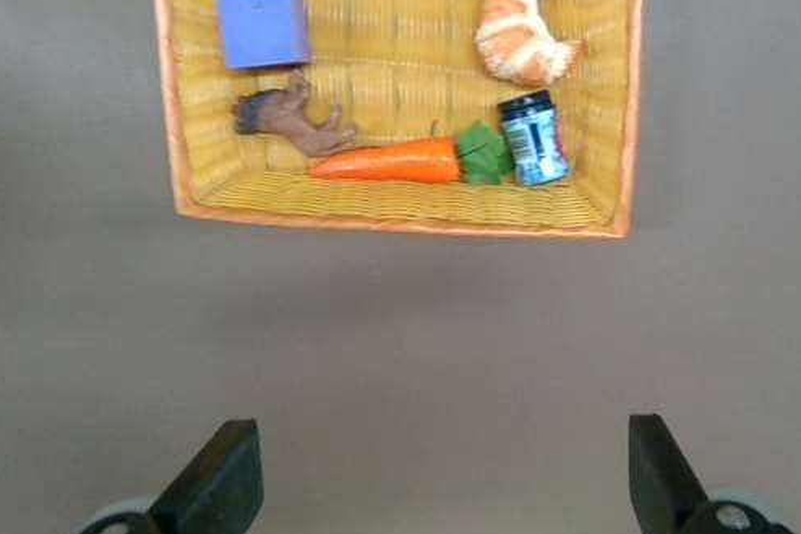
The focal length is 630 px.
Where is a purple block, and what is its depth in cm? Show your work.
Location: (263, 20)
Edges: (221, 29), (306, 22)
Size in the image = sqrt((306 - 221)^2 + (29 - 22)^2) = 85 px
Actual size: about 6.9 cm
Depth = focal length * actual size / size in the image = 630 * 6.9 / 85 = 51.1 cm
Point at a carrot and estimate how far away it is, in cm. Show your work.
Location: (425, 161)
Edges: (321, 159), (458, 159)
Size in the image = 458 - 321 = 137 px
Actual size: about 12.6 cm
Depth = focal length * actual size / size in the image = 630 * 12.6 / 137 = 57.9 cm
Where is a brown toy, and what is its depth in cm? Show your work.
Location: (274, 112)
Edges: (260, 93), (327, 154)
Size in the image = sqrt((327 - 260)^2 + (154 - 93)^2) = 91 px
Actual size: about 7.9 cm
Depth = focal length * actual size / size in the image = 630 * 7.9 / 91 = 54.7 cm
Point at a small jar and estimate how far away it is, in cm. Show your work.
Location: (529, 117)
Edges: (522, 96), (547, 183)
Size in the image = sqrt((547 - 522)^2 + (183 - 96)^2) = 91 px
Actual size: about 7.9 cm
Depth = focal length * actual size / size in the image = 630 * 7.9 / 91 = 54.7 cm
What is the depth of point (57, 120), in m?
0.58
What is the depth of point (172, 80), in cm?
51.3
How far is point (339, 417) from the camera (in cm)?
63.1
